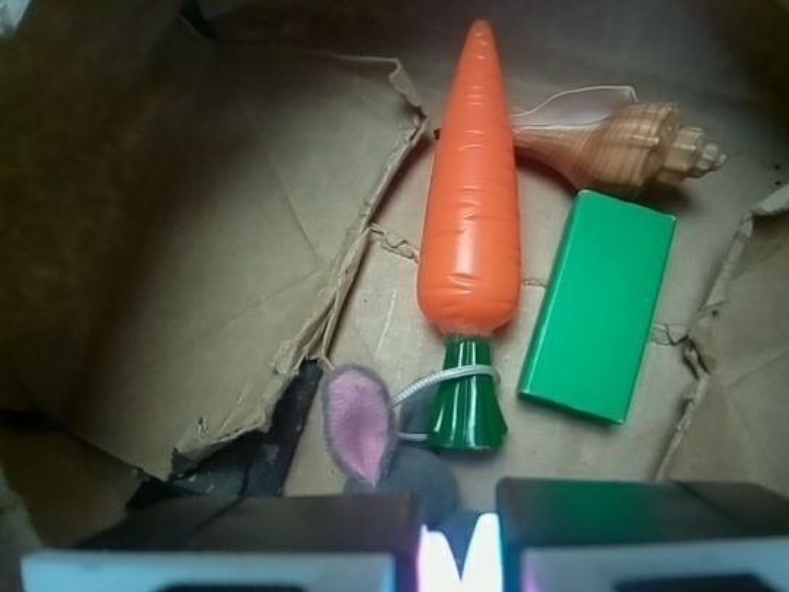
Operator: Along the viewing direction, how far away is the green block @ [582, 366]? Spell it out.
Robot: Thirteen centimetres
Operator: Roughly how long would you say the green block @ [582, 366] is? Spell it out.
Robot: Six centimetres
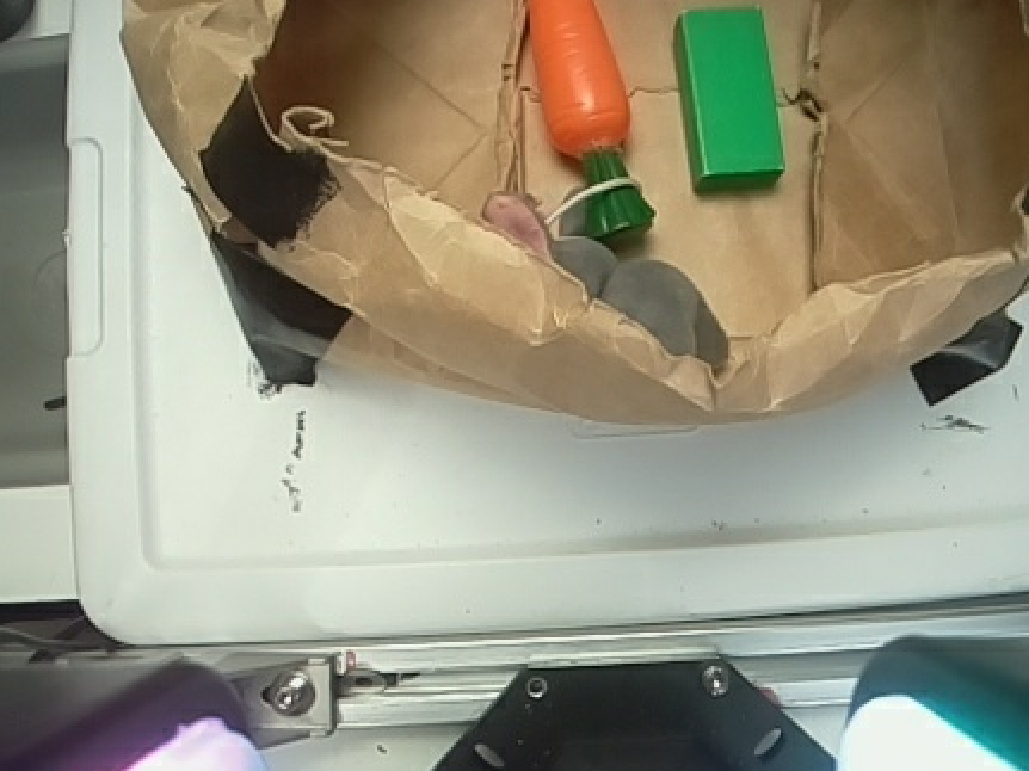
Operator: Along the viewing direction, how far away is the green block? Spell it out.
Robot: Twenty-seven centimetres
